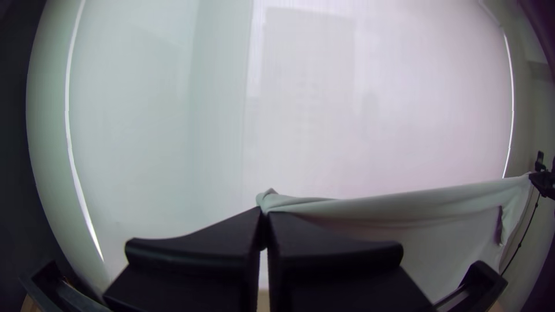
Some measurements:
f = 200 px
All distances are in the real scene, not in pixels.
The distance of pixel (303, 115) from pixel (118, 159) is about 49 cm.
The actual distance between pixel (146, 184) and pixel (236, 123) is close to 29 cm.
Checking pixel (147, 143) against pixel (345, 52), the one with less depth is pixel (345, 52).
